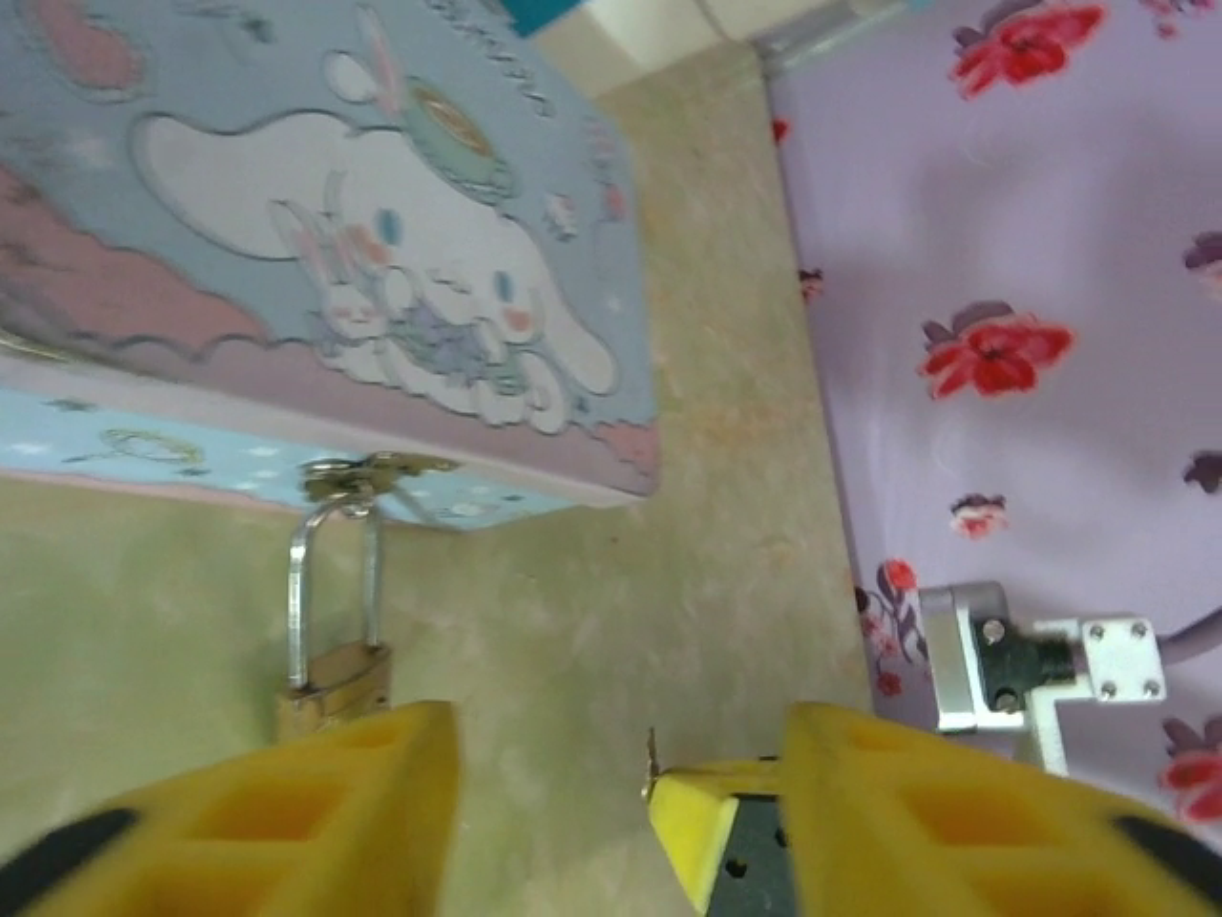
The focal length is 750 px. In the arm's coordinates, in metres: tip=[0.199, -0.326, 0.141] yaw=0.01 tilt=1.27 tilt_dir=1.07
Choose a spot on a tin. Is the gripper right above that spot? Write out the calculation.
Tin: at (440, 249)
Going straight down, the gripper lands at: (119, 739)
Gap right in the image ≈ 0.001 m
Gap up in the image ≈ 0.099 m
Image right, in the arm's axes = (cos(yaw), sin(yaw)) = (cos(0.01), sin(0.01)) = (1.000, 0.010)
Image up, in the arm's axes = (-sin(yaw), cos(yaw)) = (-0.010, 1.000)
Move = gap right × image right + gap up × image up = 0.001 × (1.000, 0.010) + 0.099 × (-0.010, 1.000) = (0.000, 0.099) m
Target = tip + move = (0.199, -0.326) + (0.000, 0.099) = (0.199, -0.227) m
Length of the move = √(0.000² + 0.099²) = 0.099 m
Lined up (within 0.02 m)? 0.099 ≥ 0.02, so no
